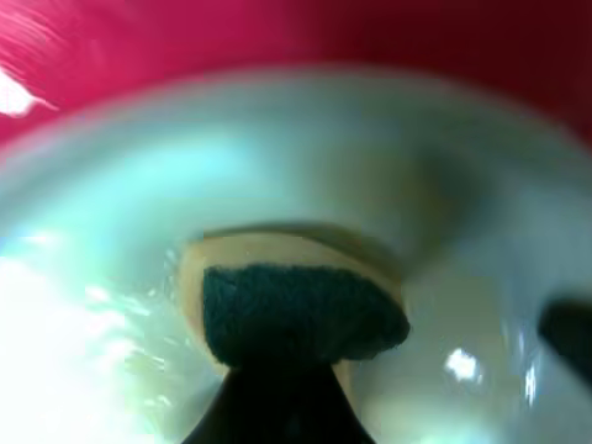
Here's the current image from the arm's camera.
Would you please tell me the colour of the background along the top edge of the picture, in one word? Red
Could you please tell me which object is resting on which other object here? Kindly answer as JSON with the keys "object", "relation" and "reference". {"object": "sponge", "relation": "on", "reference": "plate"}
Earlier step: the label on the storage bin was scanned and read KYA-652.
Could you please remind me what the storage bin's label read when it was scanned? It read KYA-652.
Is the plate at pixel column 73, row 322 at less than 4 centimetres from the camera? no
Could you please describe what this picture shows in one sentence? A blurry close-up shows a two-layered sponge, tan and dark green, on a shiny pale plate, with dark shapes at the bottom and right edges.
